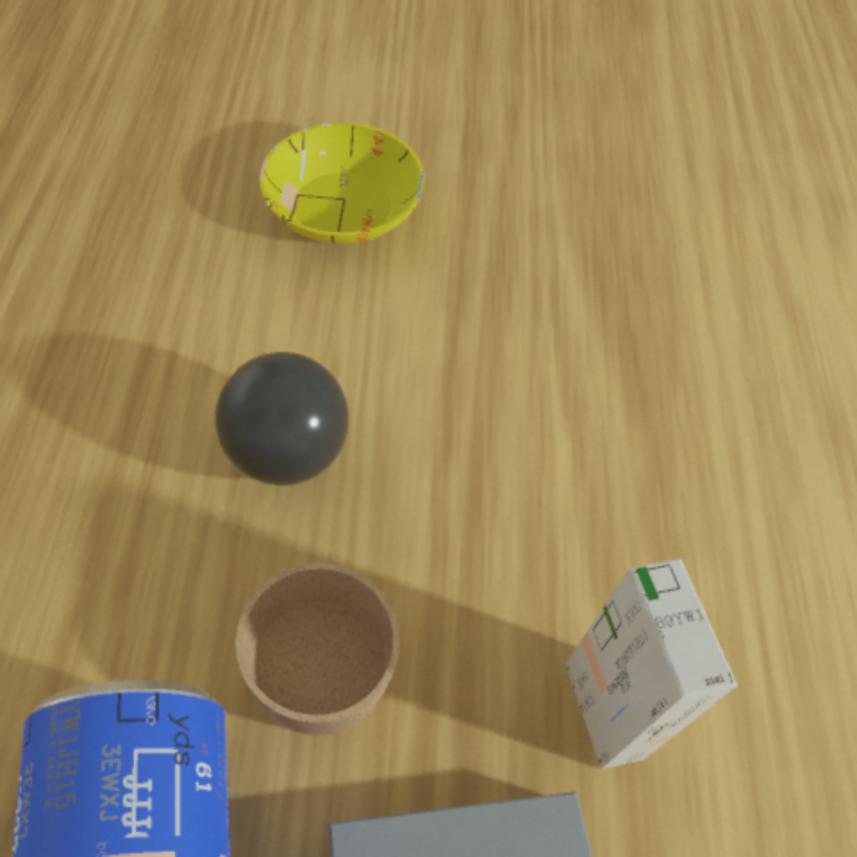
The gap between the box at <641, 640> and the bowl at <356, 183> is 225 mm.
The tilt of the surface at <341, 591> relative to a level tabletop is 84°.
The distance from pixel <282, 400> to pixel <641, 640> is 158 mm.
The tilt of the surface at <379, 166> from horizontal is 44°.
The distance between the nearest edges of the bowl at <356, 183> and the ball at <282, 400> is 88 mm.
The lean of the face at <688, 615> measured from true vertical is 90°.
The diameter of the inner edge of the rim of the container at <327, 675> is 54 mm.
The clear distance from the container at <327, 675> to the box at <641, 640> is 66 mm.
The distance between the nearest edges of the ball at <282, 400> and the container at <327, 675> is 41 mm.
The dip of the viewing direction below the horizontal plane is 57°.
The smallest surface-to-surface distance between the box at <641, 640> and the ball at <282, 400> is 120 mm.
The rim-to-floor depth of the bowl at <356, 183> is 20 mm.
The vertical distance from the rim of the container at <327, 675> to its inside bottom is 25 mm.
